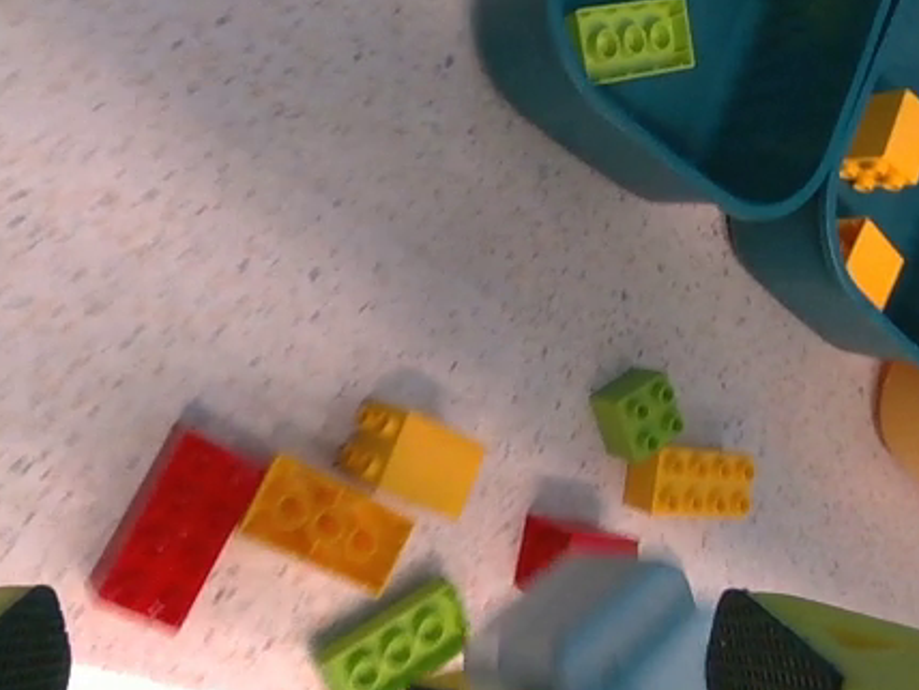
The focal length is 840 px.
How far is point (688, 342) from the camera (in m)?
0.41
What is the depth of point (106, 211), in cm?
28.4
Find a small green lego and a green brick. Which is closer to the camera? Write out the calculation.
Small green lego: at (636, 407), depth ≈ 36.7 cm
Green brick: at (368, 669), depth ≈ 32.9 cm
Comparison: 32.9 < 36.7
Closer: green brick
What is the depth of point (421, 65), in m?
0.34
